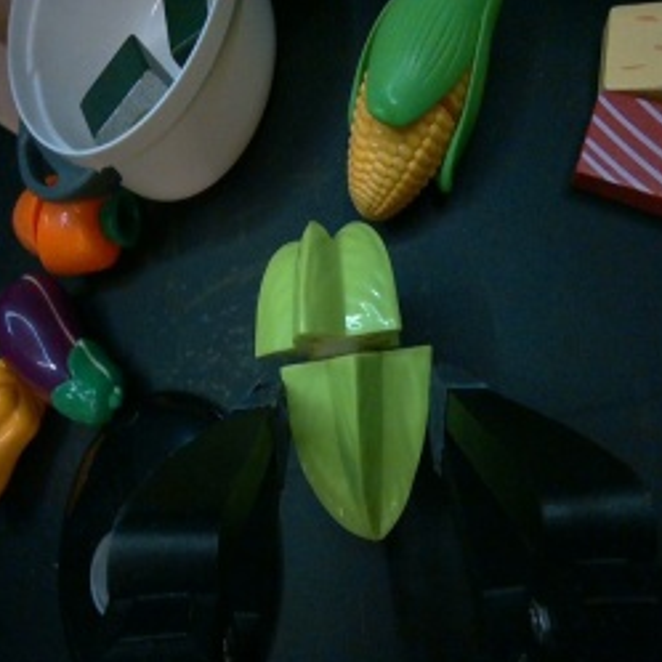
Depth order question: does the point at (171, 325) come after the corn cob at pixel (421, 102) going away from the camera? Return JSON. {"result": true}
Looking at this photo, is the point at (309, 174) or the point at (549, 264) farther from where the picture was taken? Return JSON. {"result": "point at (309, 174)"}
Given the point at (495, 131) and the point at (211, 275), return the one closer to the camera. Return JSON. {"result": "point at (495, 131)"}
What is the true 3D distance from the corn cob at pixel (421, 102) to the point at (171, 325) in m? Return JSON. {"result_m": 0.144}
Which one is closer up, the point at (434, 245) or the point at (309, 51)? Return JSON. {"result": "point at (434, 245)"}
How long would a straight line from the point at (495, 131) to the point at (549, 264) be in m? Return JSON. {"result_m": 0.047}
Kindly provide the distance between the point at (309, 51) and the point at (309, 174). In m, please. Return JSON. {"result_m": 0.049}
